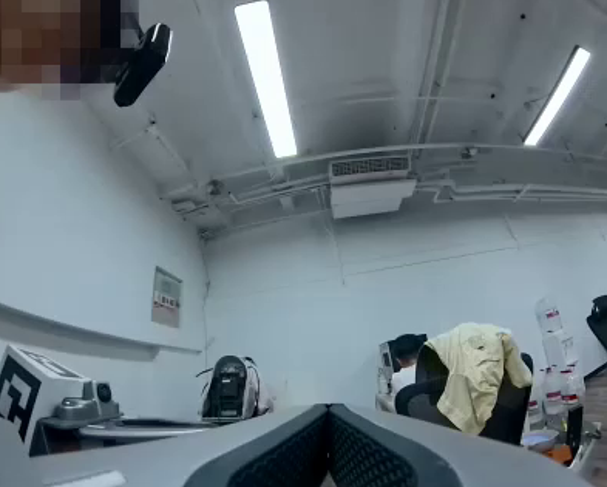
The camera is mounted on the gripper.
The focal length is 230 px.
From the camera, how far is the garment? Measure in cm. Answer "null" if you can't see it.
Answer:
46 centimetres.
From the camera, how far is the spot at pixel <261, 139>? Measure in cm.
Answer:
245 centimetres.
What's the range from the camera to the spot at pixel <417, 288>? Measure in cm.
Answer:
258 centimetres.
